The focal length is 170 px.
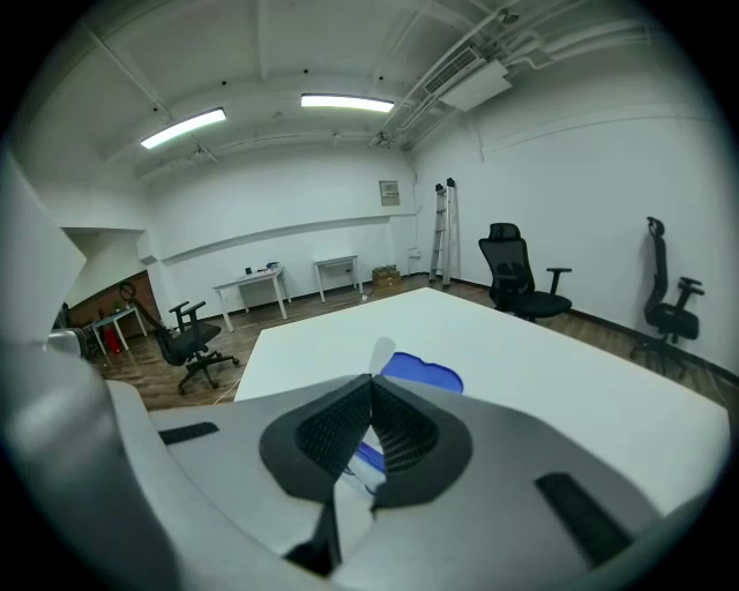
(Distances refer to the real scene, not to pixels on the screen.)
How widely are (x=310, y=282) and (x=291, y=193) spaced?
1.682 metres

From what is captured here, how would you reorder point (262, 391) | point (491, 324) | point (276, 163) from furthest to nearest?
point (276, 163) > point (491, 324) > point (262, 391)

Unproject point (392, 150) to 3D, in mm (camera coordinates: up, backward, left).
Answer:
(2952, -3037, -404)

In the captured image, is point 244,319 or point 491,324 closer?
point 491,324

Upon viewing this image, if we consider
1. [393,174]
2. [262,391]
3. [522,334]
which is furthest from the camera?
[393,174]

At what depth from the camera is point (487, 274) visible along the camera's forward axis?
7.740 feet

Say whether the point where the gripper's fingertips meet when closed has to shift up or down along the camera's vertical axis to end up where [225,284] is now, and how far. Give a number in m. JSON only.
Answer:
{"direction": "up", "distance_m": 0.161}

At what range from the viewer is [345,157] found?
2.819 m

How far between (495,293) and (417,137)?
3.339 metres

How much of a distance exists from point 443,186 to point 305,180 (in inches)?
97.24

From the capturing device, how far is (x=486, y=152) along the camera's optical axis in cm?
177.1

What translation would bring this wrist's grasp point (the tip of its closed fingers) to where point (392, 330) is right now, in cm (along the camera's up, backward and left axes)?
(-3.4, -28.1, -5.1)

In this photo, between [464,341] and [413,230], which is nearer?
[464,341]

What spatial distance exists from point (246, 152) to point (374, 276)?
342.3 cm

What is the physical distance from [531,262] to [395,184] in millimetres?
2849

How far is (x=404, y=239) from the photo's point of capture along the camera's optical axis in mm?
3632

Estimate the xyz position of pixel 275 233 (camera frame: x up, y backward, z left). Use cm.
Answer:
(106.4, -284.2, 176.0)

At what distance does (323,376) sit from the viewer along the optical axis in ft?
0.867

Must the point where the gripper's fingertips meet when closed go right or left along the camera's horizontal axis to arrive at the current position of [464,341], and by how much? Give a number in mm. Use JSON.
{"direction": "right", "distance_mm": 182}

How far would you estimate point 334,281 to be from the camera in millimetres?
3430

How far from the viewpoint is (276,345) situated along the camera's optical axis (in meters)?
0.370

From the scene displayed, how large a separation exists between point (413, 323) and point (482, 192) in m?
2.707

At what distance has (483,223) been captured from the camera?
222.2cm

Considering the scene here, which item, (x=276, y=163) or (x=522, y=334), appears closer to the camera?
(x=522, y=334)

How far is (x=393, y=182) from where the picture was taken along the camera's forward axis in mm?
3227

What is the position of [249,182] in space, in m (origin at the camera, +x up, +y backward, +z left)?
(1.937, -2.412, 2.166)

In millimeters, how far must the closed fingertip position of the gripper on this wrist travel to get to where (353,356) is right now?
218
